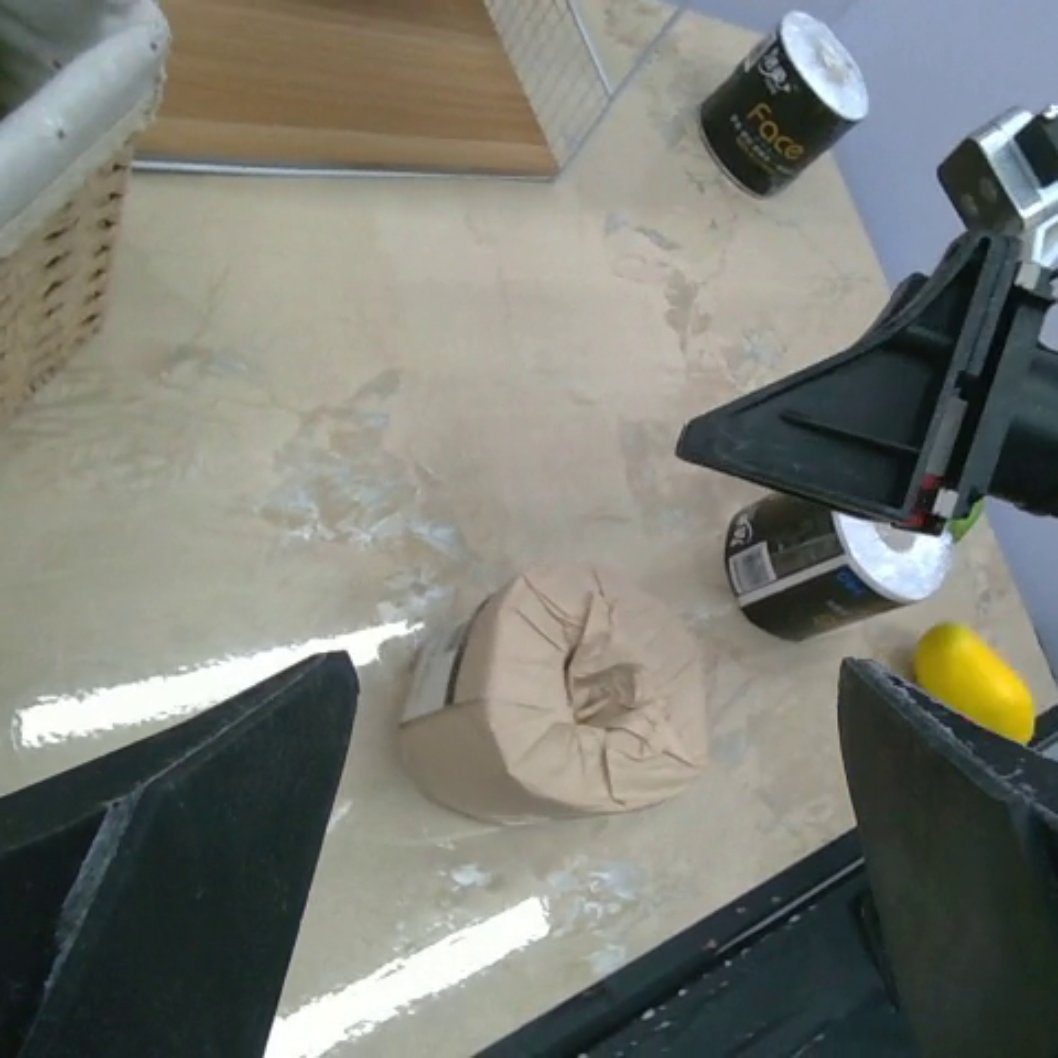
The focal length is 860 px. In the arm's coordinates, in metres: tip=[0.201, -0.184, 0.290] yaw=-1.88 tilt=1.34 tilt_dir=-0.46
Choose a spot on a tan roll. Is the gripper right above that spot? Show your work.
Tan roll: pixel (574, 695)
Going straight down, the gripper lands at: (248, 835)
Error right in the picture ≈ 0.092 m
Error up in the picture ≈ 0.049 m
Picture right, in the arm's axes = (cos(yaw), sin(yaw)) = (cos(-1.88), sin(-1.88)) = (-0.304, -0.953)
Picture up, in the arm's axes = (-sin(yaw), cos(yaw)) = (0.953, -0.304)
Move = error right · picture right + error up · picture up = 0.092 · (-0.304, -0.953) + 0.049 · (0.953, -0.304) = (0.019, -0.103) m
Target = tip + move = (0.201, -0.184) + (0.019, -0.103) = (0.220, -0.287) m
Distance to move = √(0.019² + (-0.103)²) = 0.105 m
Lined up (within 0.02 m)? 0.105 ≥ 0.02, so no
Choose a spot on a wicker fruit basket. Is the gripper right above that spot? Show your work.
Wicker fruit basket: pixel (20, 221)
Going straight down, the gripper lands at: (248, 835)
Error right in the picture ≈ -0.120 m
Error up in the picture ≈ 0.138 m
Picture right, in the arm's axes = (cos(yaw), sin(yaw)) = (cos(-1.88), sin(-1.88)) = (-0.304, -0.953)
Picture up, in the arm's axes = (-sin(yaw), cos(yaw)) = (0.953, -0.304)
Move = error right · picture right + error up · picture up = -0.120 · (-0.304, -0.953) + 0.138 · (0.953, -0.304) = (0.168, 0.072) m
Target = tip + move = (0.201, -0.184) + (0.168, 0.072) = (0.369, -0.112) m
Distance to move = √(0.168² + 0.072²) = 0.183 m
Lined up (within 0.02 m)? 0.183 ≥ 0.02, so no
